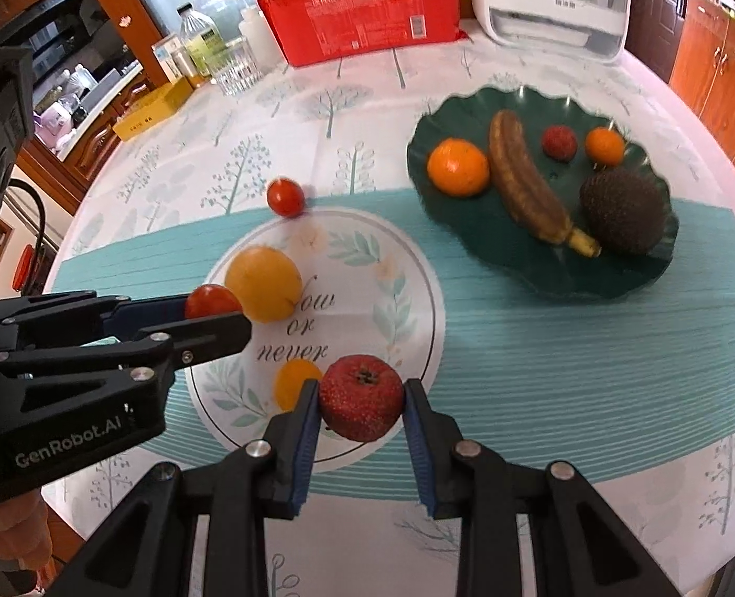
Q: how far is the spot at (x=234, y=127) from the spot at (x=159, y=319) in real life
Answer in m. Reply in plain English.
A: The segment joining the spot at (x=159, y=319) and the spot at (x=234, y=127) has a length of 0.349 m.
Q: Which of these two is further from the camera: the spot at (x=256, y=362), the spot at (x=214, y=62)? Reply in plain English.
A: Of the spot at (x=256, y=362) and the spot at (x=214, y=62), the one farther from the camera is the spot at (x=214, y=62).
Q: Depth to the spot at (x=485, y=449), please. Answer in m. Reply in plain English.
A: Along the camera's viewing axis, the spot at (x=485, y=449) is 0.075 m out.
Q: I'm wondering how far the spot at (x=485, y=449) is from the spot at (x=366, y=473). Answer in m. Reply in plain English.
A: The actual distance between the spot at (x=366, y=473) and the spot at (x=485, y=449) is close to 0.120 m.
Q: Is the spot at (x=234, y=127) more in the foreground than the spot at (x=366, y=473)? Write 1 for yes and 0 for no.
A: 0
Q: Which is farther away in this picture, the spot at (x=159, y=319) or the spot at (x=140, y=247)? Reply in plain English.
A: Between the spot at (x=140, y=247) and the spot at (x=159, y=319), the one that lies farther from the camera is the spot at (x=140, y=247).
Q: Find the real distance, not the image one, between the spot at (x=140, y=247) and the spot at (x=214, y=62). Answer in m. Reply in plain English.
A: The distance separating the spot at (x=140, y=247) and the spot at (x=214, y=62) is roughly 0.327 m.
